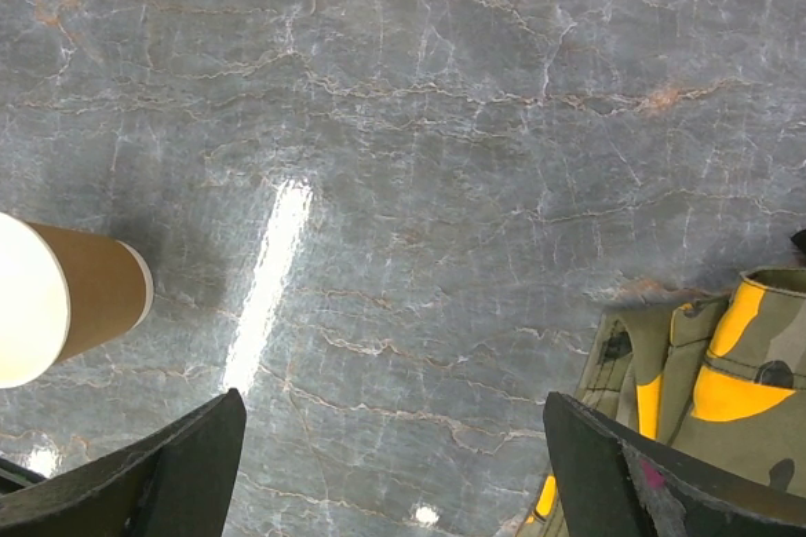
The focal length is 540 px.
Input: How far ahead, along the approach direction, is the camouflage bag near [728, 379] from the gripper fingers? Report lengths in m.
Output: Measured along the approach axis, the fingertips are short of the camouflage bag near [728, 379] by 0.068 m.
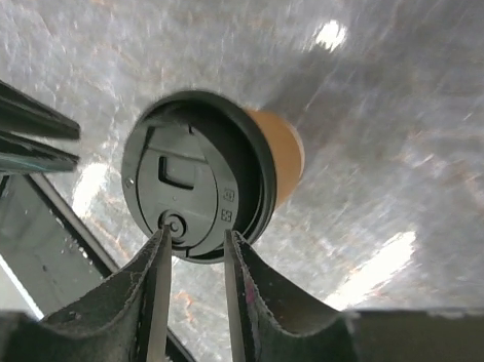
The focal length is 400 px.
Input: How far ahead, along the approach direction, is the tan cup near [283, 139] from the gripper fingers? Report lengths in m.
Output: Measured along the approach axis, the fingertips are short of the tan cup near [283, 139] by 0.086 m.
